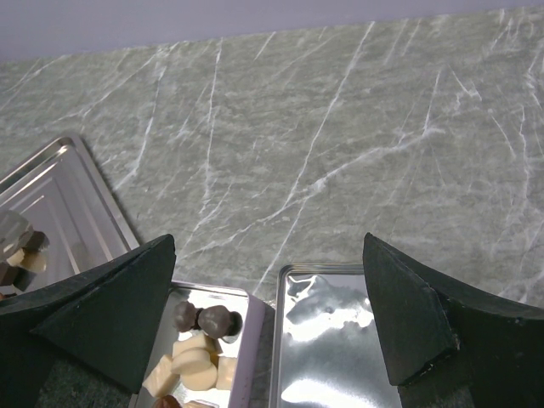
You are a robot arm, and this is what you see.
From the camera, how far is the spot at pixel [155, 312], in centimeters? 12.6 centimeters
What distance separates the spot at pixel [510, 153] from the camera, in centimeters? 34.1 centimeters
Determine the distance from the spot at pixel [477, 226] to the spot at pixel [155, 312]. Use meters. 0.306 meters
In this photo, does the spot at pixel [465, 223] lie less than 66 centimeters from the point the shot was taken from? yes
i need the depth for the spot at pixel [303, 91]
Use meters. 0.451 meters
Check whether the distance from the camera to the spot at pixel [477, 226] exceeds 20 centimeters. yes
